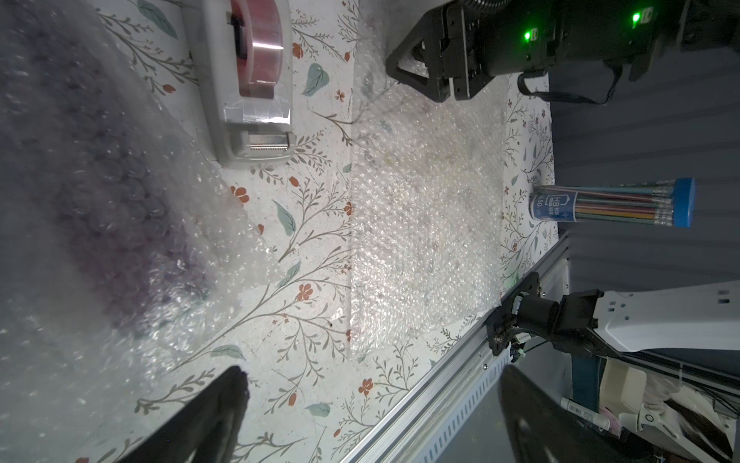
Range to the tape dispenser at (252, 80)? Tell me briefly. 16.2 centimeters from the camera.
Estimate the left/right move needed to align the gripper with the tape dispenser at (252, 80). Tell me briefly. Maybe 7.4 centimeters left.
If I want the jaws centered on the tape dispenser at (252, 80) vertically in the wrist view, how far up or down do I go? Tell me briefly. 9.4 centimeters up in the tool frame.
